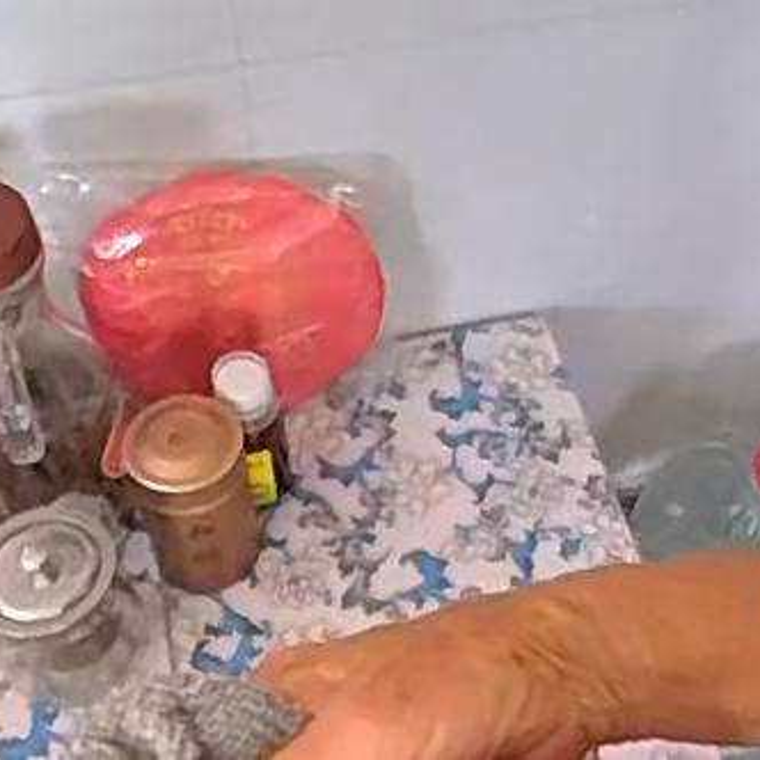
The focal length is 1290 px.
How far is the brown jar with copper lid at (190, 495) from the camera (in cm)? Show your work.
Edges: (171, 396), (211, 593)
Physical span ≈ 11.7 cm
Span in pixels = √((211 - 171)² + (593 - 396)²) = 201 px
Depth = focal length · physical span / span in pixels = 1290 · 11.7 / 201 = 75.1 cm
